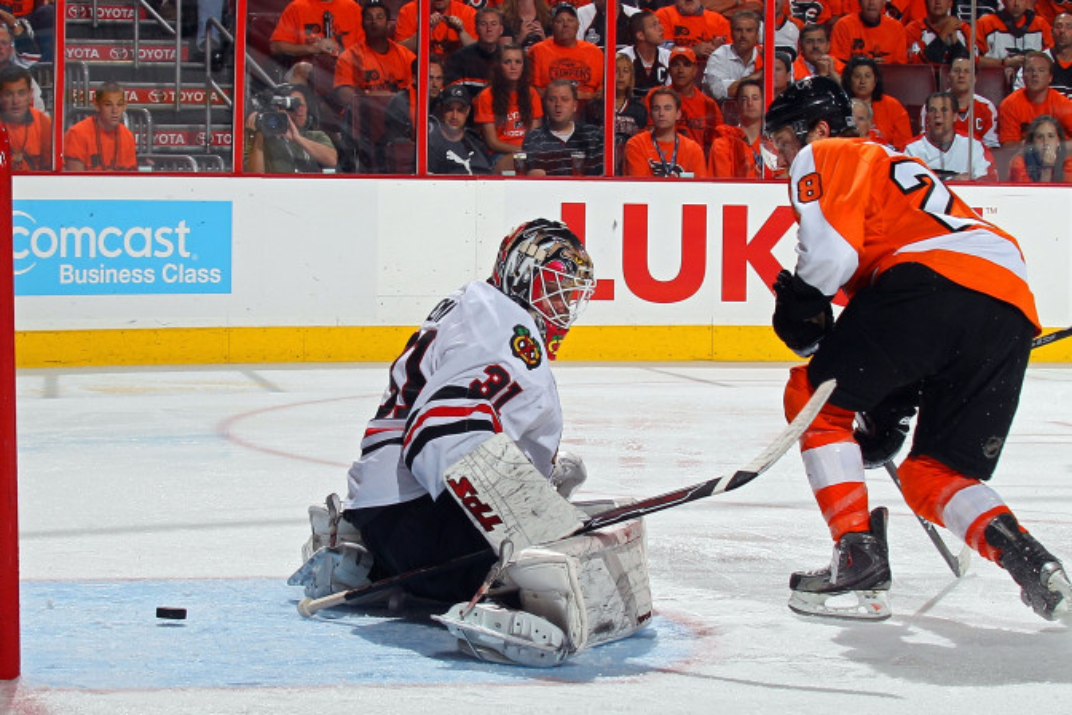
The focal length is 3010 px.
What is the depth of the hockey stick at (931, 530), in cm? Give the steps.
Endpoints: (892, 460), (967, 571)
Actual span ≈ 29.2 cm
Apparent span = √((967 - 892)² + (571 - 460)²) = 134 px
Depth = focal length × actual span / apparent span = 3010 × 29.2 / 134 = 655.9 cm
